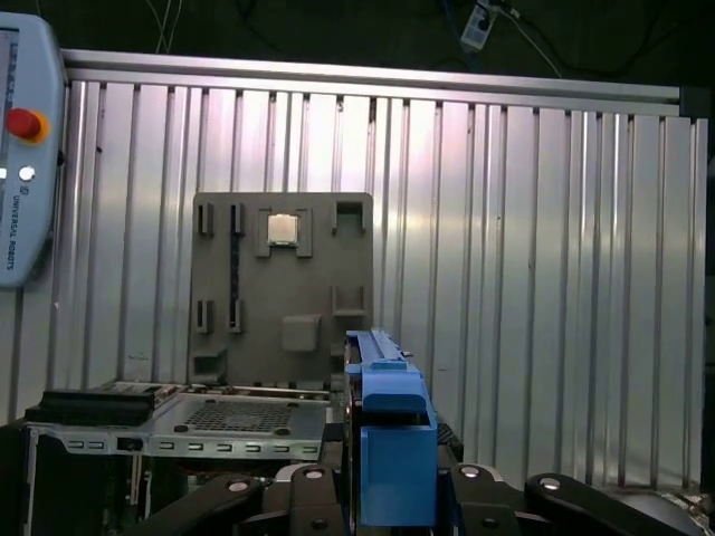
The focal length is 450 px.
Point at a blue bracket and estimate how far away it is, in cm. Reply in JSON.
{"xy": [398, 455], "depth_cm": 12.1}
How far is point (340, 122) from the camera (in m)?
0.530
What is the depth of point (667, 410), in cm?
53.4
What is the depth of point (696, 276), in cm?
54.1
